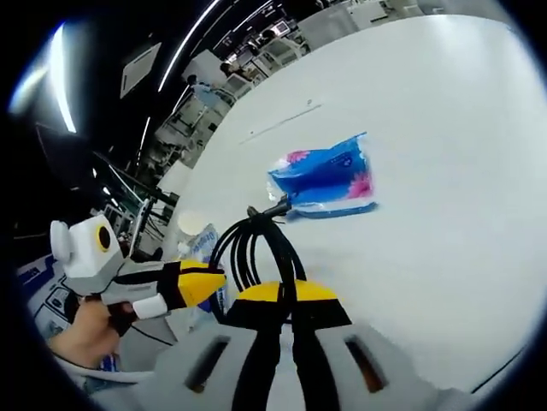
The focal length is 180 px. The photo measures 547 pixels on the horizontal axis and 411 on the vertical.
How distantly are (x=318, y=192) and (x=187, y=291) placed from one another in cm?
18.0

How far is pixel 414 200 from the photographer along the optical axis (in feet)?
0.46

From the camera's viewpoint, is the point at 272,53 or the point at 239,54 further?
the point at 239,54

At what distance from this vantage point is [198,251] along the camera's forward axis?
13.64 inches

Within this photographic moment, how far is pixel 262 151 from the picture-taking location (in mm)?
391

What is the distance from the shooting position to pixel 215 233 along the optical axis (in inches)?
13.09

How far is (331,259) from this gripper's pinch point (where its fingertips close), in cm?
6.1

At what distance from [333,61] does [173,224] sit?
858 mm

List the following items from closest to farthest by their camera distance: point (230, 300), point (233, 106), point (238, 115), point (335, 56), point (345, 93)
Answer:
point (230, 300), point (345, 93), point (335, 56), point (238, 115), point (233, 106)

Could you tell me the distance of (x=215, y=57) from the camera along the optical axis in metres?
3.80

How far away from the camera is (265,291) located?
90 millimetres

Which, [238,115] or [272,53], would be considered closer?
[238,115]

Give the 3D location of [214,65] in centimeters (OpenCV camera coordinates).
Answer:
(-198.5, -396.5, 391.4)

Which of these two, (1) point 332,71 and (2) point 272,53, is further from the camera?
(2) point 272,53

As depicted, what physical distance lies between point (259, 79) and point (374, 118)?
3.28 metres

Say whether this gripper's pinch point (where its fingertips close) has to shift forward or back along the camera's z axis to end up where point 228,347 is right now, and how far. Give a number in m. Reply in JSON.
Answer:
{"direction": "back", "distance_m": 0.084}

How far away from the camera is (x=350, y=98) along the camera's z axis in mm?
277

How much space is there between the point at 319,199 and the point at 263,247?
0.10 metres

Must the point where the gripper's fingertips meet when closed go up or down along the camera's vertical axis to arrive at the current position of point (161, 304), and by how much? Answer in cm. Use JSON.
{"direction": "down", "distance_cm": 3.4}

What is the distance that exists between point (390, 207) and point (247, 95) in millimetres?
1039

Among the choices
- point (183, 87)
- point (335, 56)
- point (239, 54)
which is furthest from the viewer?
point (183, 87)

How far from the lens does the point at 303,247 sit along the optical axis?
203 mm

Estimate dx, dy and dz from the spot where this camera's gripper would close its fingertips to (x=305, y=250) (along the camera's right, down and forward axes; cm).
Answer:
(1.5, 0.1, 7.3)

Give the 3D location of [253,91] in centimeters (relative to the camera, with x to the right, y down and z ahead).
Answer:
(-16.6, -62.4, 88.3)

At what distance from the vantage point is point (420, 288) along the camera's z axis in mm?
102

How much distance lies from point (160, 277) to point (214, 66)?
5.82 m

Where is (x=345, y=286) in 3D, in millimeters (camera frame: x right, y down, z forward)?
(60, 81, 150)
